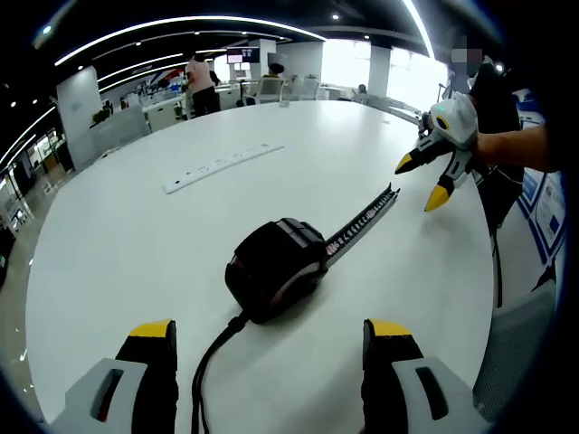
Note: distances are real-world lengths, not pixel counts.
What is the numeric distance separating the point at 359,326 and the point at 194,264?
0.639 feet

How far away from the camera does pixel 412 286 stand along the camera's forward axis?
0.189m

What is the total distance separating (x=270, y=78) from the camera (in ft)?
7.818

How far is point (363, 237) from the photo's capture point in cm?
24.5

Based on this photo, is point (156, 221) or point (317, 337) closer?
point (317, 337)

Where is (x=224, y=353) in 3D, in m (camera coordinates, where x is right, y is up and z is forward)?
(-0.048, -0.112, 0.144)

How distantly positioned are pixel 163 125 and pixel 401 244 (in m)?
3.654

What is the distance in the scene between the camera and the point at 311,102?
107.9 centimetres

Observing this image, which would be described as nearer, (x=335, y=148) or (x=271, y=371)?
(x=271, y=371)

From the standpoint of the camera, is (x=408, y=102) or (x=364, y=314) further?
(x=408, y=102)

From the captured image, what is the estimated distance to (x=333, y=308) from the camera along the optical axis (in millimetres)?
177

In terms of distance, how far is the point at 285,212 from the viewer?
0.908 ft

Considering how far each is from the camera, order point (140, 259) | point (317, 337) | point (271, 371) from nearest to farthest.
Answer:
point (271, 371), point (317, 337), point (140, 259)

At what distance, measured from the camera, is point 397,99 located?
3.407m

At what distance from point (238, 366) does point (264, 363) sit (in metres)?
0.024

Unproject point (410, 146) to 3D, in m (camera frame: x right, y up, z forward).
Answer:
(0.560, 0.356, 0.609)

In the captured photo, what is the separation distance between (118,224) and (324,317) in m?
0.350

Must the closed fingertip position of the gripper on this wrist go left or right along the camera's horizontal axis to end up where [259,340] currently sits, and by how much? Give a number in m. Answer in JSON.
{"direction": "left", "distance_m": 0.021}

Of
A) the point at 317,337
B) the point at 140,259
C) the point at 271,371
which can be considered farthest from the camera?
the point at 140,259

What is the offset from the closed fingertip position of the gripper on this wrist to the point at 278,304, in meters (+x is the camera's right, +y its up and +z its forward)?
(-0.003, -0.001, 0.031)

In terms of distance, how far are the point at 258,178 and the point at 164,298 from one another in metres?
0.254

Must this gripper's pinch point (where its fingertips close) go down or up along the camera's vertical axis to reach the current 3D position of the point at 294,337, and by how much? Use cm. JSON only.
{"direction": "down", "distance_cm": 4.1}

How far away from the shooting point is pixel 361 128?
2.184 ft

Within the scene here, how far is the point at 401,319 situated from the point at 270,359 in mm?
144

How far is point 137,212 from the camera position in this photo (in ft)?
0.902

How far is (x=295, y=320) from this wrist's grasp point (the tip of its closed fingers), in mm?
63

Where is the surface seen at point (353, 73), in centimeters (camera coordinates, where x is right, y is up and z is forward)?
(216.4, 448.8, 379.1)
